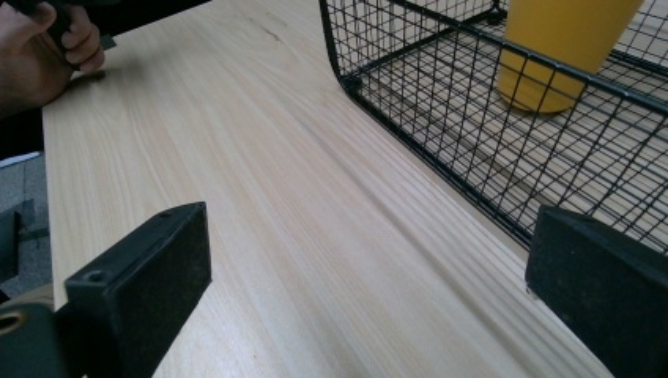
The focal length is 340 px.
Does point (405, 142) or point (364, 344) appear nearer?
point (364, 344)

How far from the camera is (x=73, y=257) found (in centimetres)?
23.8

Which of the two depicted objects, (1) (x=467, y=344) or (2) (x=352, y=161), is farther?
(2) (x=352, y=161)

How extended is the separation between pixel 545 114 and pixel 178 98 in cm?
33.8

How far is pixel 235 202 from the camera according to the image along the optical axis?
0.822ft

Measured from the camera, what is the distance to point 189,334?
191 millimetres

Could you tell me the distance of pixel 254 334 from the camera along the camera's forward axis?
0.612 ft

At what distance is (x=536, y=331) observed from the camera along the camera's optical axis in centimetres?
16.9

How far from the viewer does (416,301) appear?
186 millimetres

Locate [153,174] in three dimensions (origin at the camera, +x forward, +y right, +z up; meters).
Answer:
(0.283, -0.149, 0.012)

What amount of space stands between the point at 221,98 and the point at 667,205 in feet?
1.159

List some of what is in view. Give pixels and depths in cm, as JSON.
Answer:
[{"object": "table", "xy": [260, 196], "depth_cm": 25.1}]

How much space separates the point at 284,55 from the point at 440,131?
208 millimetres

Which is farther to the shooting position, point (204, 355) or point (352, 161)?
point (352, 161)

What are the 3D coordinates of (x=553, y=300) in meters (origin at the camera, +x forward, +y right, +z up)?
(0.083, 0.054, -0.027)

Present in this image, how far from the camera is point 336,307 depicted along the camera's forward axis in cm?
19.0

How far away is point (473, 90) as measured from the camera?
0.295 metres

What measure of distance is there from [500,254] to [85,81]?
47.7cm
